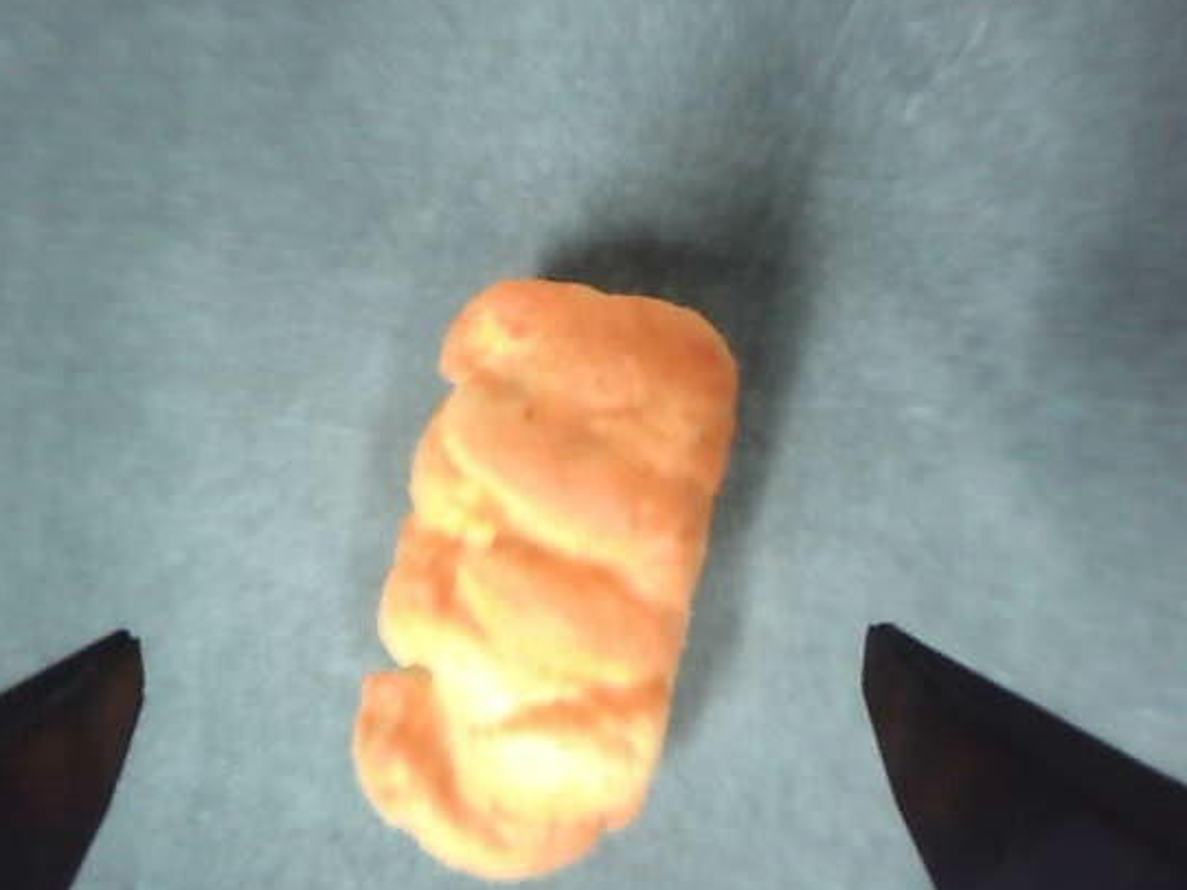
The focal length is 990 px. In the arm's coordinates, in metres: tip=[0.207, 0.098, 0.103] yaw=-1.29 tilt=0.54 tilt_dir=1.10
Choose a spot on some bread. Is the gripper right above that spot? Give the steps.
Bread: pixel (549, 573)
Spot straight below the gripper: (599, 606)
Error right in the picture ≈ -0.008 m
Error up in the picture ≈ 0.004 m
Picture right, in the arm's axes = (cos(yaw), sin(yaw)) = (cos(-1.29), sin(-1.29)) = (0.277, -0.961)
Picture up, in the arm's axes = (-sin(yaw), cos(yaw)) = (0.961, 0.277)
Move = error right × picture right + error up × picture up = -0.008 × (0.277, -0.961) + 0.004 × (0.961, 0.277) = (0.002, 0.009) m
New position = tip + move = (0.207, 0.098) + (0.002, 0.009) = (0.209, 0.107) m
Length of the move = √(0.002² + 0.009²) = 0.009 m
Lined up (within 0.02 m)? 0.009 < 0.02, so yes
